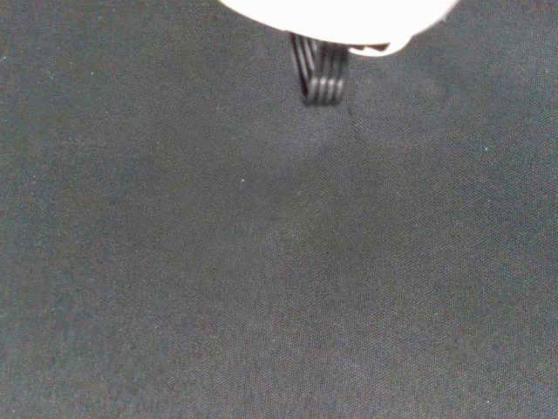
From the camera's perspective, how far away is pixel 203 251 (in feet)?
0.68

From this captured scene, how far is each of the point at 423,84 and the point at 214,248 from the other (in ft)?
0.33

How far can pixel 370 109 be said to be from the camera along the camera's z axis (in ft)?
0.67

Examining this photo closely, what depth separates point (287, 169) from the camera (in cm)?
20.6

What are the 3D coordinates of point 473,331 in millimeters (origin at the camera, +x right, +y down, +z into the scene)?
(69, 43, 191)

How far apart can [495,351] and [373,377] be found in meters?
0.04

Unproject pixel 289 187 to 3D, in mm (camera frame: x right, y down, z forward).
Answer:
(3, -9, 205)

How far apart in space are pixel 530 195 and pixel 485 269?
0.03m

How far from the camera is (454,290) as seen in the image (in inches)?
7.62

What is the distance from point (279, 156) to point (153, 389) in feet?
0.33

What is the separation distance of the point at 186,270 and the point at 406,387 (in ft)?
0.30

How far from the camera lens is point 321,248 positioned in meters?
0.20

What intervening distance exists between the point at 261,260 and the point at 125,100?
8.5 centimetres

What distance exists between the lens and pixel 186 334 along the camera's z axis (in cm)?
20.3

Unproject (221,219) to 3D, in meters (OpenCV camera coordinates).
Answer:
(-0.023, 0.004, 0.207)

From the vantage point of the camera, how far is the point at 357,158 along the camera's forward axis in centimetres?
20.3

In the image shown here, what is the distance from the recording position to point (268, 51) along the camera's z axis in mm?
211

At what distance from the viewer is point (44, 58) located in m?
0.22
